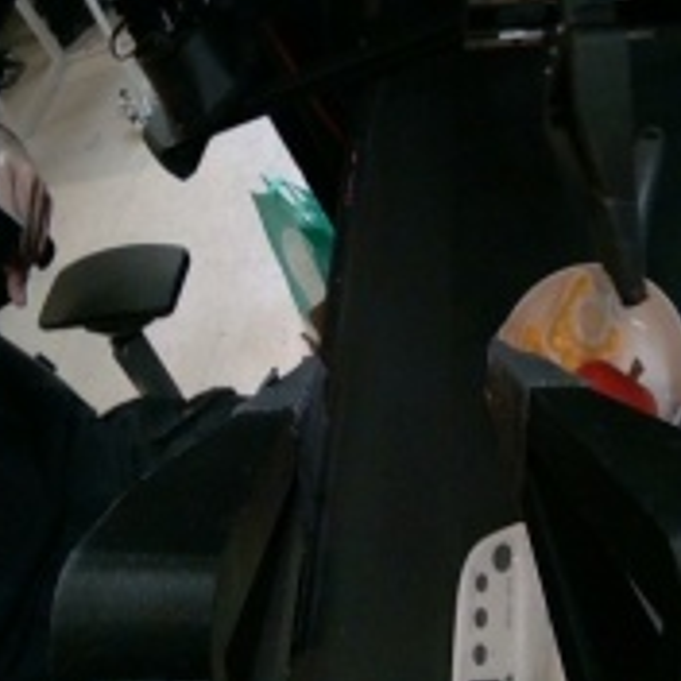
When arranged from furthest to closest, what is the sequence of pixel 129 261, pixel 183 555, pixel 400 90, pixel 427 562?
pixel 129 261
pixel 400 90
pixel 427 562
pixel 183 555

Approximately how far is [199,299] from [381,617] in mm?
1762

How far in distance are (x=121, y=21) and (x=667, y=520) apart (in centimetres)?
79.0

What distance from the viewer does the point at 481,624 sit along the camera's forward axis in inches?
13.89

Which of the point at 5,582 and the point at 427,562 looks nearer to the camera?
the point at 427,562

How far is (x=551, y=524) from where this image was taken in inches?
4.63

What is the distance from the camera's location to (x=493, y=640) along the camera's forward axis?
34.5 centimetres

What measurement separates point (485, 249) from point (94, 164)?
2.821 meters

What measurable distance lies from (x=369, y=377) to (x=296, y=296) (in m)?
1.193

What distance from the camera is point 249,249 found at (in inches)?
82.17

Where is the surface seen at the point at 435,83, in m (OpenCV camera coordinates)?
(0.102, -0.209, 0.644)

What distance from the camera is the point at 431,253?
0.531 metres

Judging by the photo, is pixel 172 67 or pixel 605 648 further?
pixel 172 67

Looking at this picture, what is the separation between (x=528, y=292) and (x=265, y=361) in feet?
4.538

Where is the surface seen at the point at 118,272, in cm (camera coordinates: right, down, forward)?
(-31.8, -7.3, 88.8)

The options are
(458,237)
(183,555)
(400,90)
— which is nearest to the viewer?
(183,555)

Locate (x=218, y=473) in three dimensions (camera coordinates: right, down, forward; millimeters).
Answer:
(-18, 15, 94)

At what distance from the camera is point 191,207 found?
7.820ft

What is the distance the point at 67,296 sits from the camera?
0.919m

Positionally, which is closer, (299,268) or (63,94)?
(299,268)

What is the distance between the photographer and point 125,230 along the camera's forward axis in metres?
2.528

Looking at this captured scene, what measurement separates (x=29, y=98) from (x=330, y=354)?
3.920 meters

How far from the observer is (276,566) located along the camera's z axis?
0.115 metres
